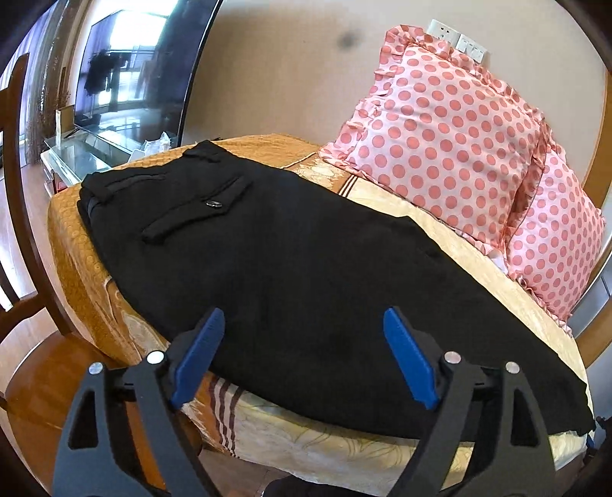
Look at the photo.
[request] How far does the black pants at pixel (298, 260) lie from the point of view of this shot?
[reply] 167 millimeters.
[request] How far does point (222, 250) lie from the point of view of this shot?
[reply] 144 millimeters.
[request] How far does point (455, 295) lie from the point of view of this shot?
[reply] 231 millimeters.
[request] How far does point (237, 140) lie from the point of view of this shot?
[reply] 404 millimeters.
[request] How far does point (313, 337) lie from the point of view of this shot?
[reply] 123 millimeters.
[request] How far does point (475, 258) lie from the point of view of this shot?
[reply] 376 millimeters.
